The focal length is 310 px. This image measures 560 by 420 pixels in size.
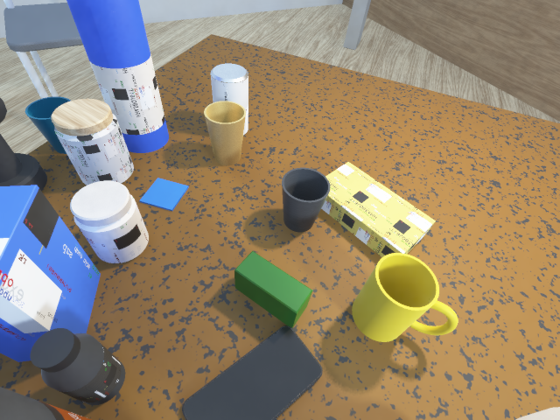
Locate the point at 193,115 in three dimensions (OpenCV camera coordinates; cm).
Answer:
(-18.2, -19.9, 65.3)

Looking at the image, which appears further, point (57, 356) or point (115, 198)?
point (115, 198)

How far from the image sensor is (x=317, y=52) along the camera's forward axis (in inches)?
94.83

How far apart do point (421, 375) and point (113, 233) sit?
39.7 centimetres

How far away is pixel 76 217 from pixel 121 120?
9.04 inches

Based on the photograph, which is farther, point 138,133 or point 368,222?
point 138,133

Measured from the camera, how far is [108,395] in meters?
0.308

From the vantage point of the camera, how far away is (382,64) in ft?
7.762

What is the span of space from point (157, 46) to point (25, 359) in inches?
94.62

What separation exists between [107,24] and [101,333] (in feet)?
1.277

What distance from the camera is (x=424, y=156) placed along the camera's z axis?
24.85 inches

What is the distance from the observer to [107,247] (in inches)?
14.99

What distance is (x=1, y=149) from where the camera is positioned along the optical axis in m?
0.426

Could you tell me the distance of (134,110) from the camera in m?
0.500

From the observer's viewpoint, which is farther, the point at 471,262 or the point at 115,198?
the point at 471,262

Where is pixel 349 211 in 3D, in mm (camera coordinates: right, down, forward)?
(105, 2, 465)

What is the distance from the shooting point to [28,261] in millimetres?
262
